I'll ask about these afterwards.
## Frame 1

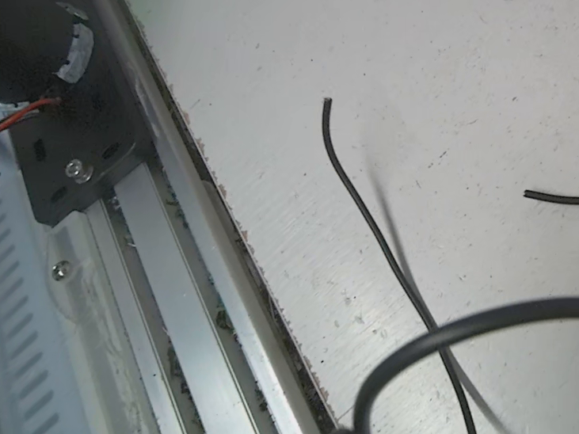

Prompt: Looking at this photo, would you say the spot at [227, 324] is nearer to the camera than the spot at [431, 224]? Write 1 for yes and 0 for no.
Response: 0

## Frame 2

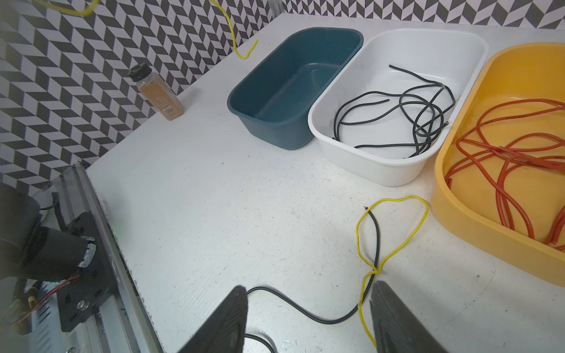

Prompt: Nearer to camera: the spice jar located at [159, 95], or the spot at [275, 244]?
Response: spot at [275, 244]

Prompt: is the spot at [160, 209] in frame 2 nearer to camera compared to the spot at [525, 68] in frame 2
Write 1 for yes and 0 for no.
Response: 0

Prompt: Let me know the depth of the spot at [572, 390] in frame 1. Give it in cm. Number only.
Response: 18.4

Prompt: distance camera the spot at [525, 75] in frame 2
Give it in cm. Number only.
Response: 25.7

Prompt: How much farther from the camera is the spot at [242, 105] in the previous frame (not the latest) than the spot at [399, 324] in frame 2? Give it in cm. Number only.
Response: 25.4

